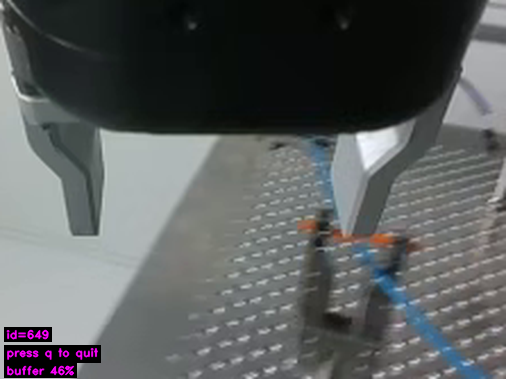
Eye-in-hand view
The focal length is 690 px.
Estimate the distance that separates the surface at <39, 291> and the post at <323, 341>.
approximately 133.0 cm

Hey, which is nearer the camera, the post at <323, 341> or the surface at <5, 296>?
the post at <323, 341>

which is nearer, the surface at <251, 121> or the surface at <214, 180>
the surface at <251, 121>

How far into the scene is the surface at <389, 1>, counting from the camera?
approximately 8.2 cm

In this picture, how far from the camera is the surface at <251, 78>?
approximately 8.8 cm

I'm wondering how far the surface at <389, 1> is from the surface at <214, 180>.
approximately 52.0 cm

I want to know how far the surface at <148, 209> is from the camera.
approximately 151.3 cm

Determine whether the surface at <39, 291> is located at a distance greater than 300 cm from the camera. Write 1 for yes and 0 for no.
0

